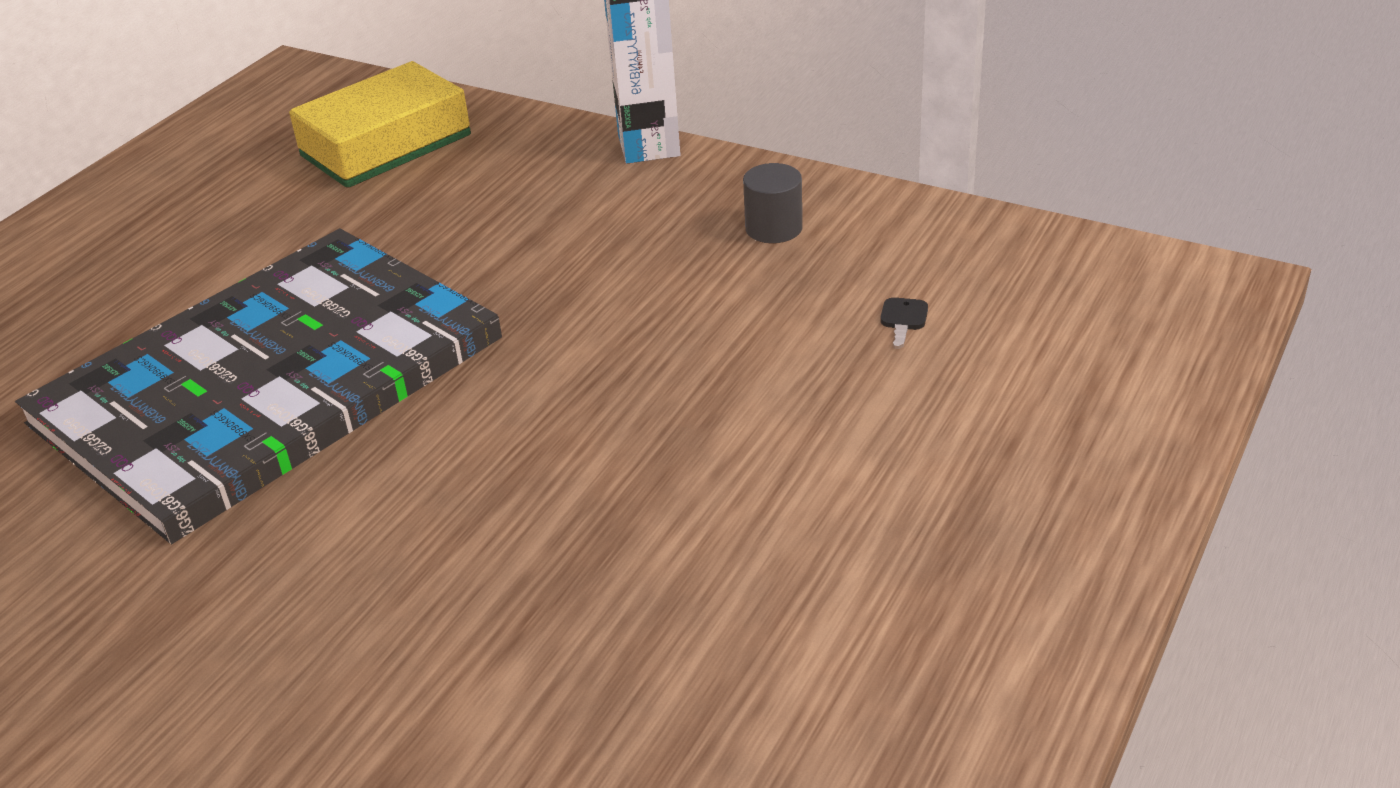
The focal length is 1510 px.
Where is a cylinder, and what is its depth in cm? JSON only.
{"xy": [773, 202], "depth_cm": 99.1}
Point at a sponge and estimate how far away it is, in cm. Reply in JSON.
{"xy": [380, 123], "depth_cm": 109.5}
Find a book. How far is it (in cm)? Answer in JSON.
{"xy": [256, 380], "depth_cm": 89.6}
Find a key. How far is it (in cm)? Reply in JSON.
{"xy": [903, 317], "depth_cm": 93.1}
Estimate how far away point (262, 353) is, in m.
0.917
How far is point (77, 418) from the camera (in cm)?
87.8
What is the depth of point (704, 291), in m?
0.972
